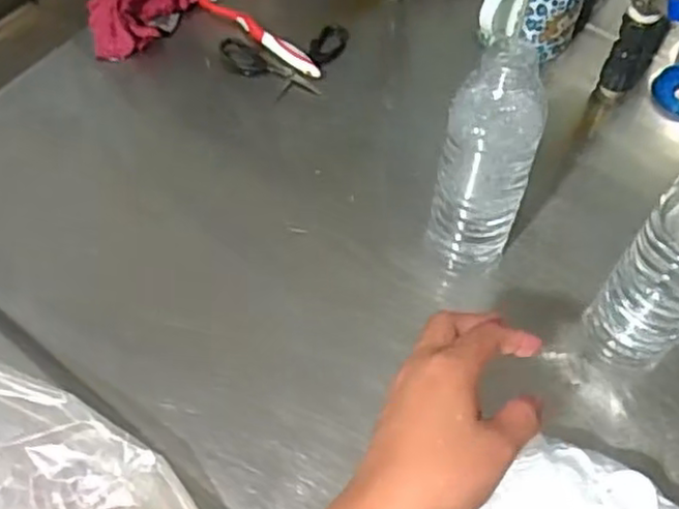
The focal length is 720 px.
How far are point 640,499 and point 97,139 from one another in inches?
20.54

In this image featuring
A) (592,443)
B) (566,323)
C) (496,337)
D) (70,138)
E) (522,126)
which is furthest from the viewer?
(70,138)

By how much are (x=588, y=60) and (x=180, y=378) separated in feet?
1.624

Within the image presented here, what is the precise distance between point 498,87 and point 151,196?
324mm

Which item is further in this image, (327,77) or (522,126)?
(327,77)

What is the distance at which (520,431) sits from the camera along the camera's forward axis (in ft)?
1.137

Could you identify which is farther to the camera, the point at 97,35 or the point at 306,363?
the point at 97,35

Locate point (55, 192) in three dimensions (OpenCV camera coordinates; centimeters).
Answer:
(-24.6, -5.3, 62.5)

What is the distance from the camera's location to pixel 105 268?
23.02 inches

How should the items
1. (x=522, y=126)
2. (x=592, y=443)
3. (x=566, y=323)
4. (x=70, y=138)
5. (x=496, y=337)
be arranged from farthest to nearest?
1. (x=70, y=138)
2. (x=566, y=323)
3. (x=592, y=443)
4. (x=522, y=126)
5. (x=496, y=337)

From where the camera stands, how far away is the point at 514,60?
0.422 meters

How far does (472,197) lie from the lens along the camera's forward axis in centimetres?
51.2

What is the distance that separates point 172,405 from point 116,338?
72mm

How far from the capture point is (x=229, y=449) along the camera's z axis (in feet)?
1.671

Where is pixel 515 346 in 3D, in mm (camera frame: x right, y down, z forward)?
(96, 50, 390)

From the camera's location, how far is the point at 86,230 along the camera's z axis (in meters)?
0.605

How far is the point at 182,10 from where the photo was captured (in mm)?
732

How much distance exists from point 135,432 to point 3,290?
0.541ft

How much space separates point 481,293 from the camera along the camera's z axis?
574 mm

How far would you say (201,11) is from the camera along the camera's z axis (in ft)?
2.407

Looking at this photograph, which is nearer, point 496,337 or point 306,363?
point 496,337

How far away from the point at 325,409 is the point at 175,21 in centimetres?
43.0

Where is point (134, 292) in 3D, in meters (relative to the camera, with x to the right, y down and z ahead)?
(-0.164, 0.030, 0.577)
